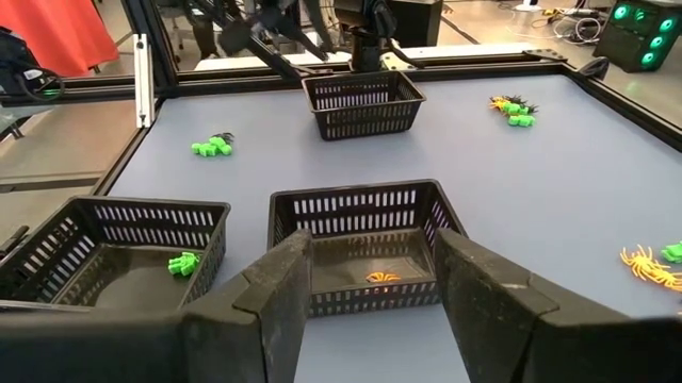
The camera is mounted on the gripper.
**Question:** Suppose you drive the end effector forward by 30 cm. Would you still come up short of the dark slotted basket at [379, 104]? Return JSON.
**Answer:** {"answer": true}

**Question:** Is the dark slotted basket at [379, 104] on the gripper's right or left side? Return JSON.
**Answer:** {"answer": "right"}

**Question:** What's the distance from the claw tips to the spider at [640, 261]? In centimeters, please. A rough figure will do. Return JSON.
**Answer:** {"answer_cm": 33}

